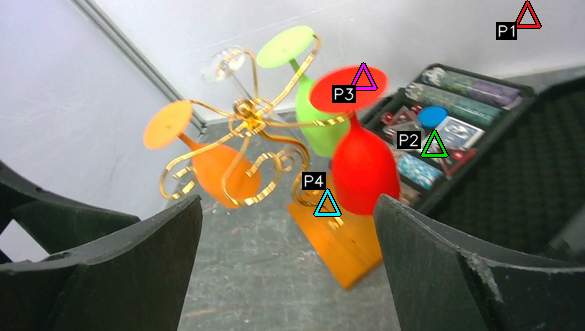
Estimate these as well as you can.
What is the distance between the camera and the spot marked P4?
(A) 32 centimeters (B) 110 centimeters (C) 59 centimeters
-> (C)
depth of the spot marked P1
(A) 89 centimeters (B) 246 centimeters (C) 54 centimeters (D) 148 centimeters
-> (C)
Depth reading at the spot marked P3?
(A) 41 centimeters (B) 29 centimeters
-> (B)
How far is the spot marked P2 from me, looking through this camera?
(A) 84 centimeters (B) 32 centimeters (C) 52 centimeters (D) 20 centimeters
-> (C)
